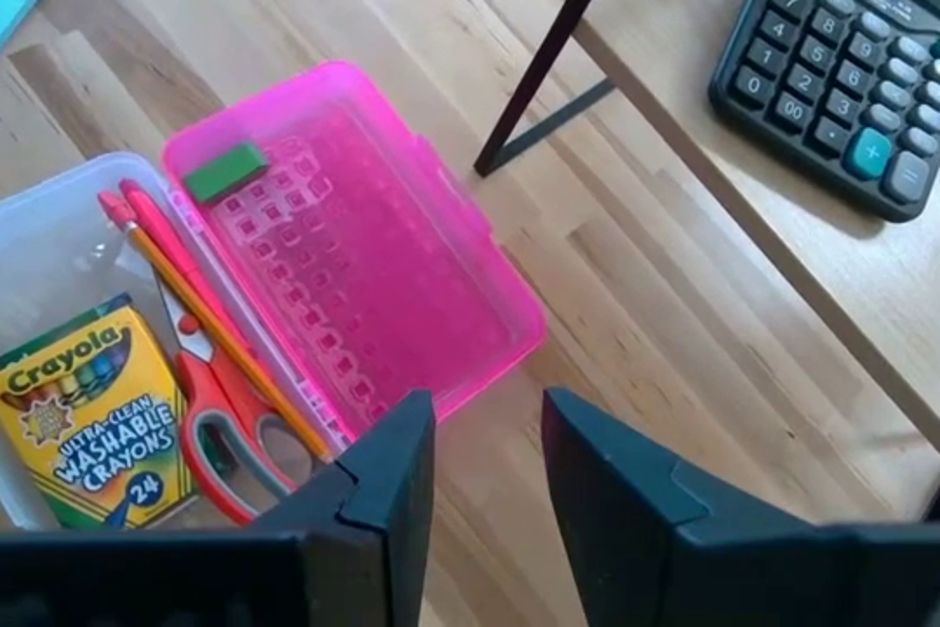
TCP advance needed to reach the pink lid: 0.25 metres
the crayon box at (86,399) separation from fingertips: 0.24 metres
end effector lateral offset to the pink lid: left 0.06 metres
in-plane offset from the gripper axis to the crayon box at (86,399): left 0.18 metres, down 0.07 metres
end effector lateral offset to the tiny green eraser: left 0.13 metres
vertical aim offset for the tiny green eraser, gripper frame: up 0.02 metres
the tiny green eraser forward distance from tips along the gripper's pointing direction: 0.26 metres
